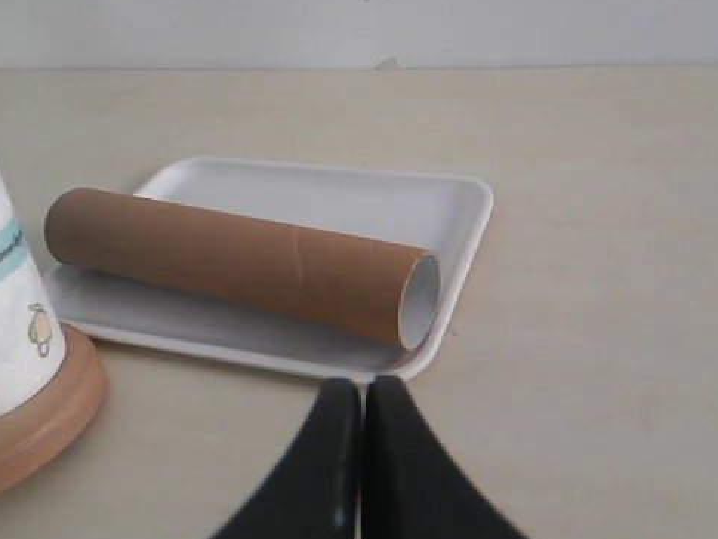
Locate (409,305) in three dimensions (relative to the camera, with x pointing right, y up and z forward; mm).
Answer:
(25, -18, 363)

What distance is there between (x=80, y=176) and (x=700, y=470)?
509mm

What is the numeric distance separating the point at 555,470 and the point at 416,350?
9.3cm

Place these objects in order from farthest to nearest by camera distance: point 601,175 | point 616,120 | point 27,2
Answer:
point 27,2 → point 616,120 → point 601,175

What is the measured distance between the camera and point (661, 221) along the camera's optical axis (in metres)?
0.452

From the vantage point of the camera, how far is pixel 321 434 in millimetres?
96

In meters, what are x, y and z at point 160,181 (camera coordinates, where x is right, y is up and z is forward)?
(-0.155, 0.069, 0.570)

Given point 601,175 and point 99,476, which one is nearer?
point 99,476

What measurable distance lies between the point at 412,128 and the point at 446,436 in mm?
323

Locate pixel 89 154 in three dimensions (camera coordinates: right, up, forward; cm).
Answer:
(-23.9, 10.2, 64.9)

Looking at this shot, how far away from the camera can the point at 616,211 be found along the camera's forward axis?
0.467 metres

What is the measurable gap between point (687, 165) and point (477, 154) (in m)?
0.146

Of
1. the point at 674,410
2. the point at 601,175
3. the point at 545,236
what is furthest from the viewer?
the point at 601,175

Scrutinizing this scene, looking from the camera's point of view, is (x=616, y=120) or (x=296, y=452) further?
(x=616, y=120)

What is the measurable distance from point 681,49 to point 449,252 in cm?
32.2

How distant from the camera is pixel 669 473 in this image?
0.313 metres

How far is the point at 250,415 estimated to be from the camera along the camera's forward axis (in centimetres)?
37.3

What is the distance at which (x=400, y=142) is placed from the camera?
584mm

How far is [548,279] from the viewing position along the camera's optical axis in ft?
1.389

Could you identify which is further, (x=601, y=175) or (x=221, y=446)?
(x=601, y=175)

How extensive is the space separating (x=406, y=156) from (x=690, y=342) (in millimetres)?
266

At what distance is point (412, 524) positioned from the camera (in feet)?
0.251

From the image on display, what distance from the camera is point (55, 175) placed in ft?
2.043
